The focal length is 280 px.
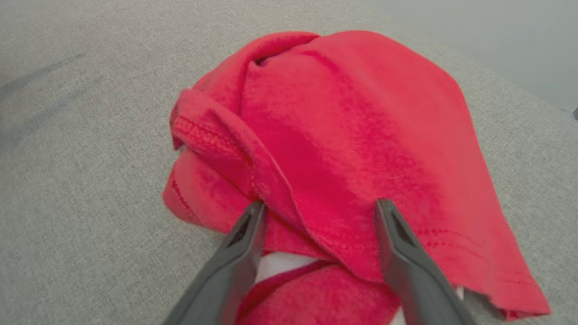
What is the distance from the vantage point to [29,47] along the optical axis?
0.30m

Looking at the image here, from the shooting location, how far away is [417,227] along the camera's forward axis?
0.10 metres

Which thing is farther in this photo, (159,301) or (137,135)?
(137,135)

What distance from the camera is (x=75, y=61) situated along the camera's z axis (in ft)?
0.92

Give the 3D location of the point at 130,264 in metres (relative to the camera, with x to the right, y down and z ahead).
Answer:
(-0.088, 0.057, 0.162)

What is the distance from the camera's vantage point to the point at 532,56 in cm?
47.3

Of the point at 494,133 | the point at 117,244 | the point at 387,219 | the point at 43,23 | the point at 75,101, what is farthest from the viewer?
the point at 43,23

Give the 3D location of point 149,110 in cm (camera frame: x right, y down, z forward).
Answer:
(-10.7, -3.9, 23.2)

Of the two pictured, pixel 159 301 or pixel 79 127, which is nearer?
pixel 159 301

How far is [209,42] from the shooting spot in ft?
0.97

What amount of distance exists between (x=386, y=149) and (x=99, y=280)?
16.5 cm

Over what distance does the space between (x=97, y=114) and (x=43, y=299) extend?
5.38 inches

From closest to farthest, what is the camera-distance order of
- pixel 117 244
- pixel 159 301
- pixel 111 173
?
1. pixel 159 301
2. pixel 117 244
3. pixel 111 173

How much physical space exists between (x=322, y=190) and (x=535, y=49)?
59.0 centimetres

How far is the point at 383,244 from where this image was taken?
86 millimetres

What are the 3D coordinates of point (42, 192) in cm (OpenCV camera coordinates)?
(-16.4, 2.0, 19.9)

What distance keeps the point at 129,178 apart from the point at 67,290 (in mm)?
72

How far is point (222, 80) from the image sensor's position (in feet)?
0.41

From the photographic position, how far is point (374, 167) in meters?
0.11

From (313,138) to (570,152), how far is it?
251 millimetres

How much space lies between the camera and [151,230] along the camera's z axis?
0.564 feet

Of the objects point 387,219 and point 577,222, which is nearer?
point 387,219
